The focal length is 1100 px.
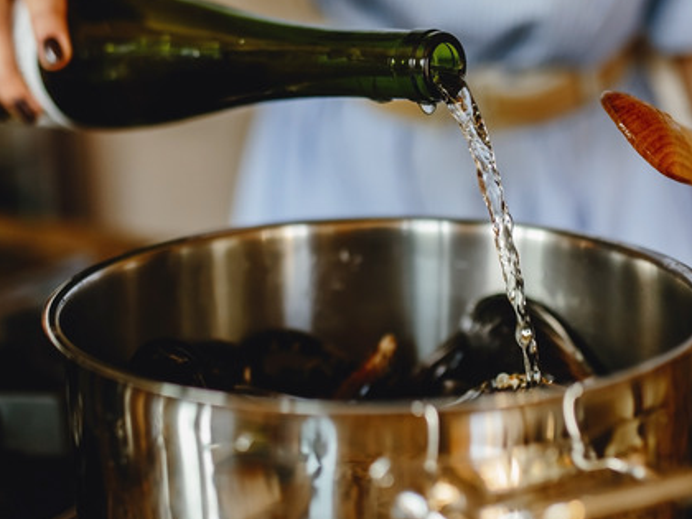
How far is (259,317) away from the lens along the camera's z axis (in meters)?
0.62

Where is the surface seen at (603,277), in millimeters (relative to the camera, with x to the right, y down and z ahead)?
(132, 9, 572)

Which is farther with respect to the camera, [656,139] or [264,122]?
[264,122]

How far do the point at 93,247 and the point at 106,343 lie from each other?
2.00 ft

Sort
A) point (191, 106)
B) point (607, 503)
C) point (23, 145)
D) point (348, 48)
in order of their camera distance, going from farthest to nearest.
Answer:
point (23, 145) > point (191, 106) > point (348, 48) > point (607, 503)

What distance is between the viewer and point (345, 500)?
380mm

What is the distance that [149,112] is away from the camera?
0.74 meters

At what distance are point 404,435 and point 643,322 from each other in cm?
23

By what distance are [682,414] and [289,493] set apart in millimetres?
156

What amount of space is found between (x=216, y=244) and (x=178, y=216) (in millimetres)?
2899

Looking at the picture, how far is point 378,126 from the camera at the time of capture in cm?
108

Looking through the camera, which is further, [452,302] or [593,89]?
[593,89]

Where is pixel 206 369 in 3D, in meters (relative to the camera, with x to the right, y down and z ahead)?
(-0.06, 0.05, 0.51)

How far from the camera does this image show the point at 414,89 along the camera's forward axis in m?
0.57

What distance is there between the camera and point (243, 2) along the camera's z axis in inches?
129

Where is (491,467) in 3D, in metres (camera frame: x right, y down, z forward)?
(0.05, 0.07, 0.37)

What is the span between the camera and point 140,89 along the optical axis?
74 cm

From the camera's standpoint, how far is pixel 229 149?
334 cm

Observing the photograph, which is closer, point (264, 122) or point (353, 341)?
point (353, 341)

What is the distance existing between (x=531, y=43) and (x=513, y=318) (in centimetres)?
50

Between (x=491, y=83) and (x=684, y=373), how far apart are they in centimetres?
63

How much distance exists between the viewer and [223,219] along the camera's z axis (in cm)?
330

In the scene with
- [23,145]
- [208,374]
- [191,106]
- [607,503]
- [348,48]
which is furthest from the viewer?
[23,145]
